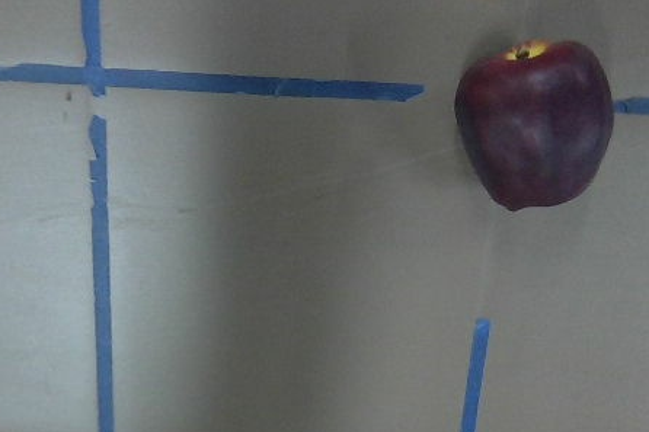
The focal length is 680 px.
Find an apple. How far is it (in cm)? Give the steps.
Location: (533, 104)
Edge pixels: (513, 47), (565, 202)
Size in pixels = sqrt((565 - 513)^2 + (202 - 47)^2) = 163 px
Real size: about 8.7 cm
Depth = focal length * real size / size in pixels = 680 * 8.7 / 163 = 36.3 cm
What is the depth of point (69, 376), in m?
0.441
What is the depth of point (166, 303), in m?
0.426
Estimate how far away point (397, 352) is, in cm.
44.4
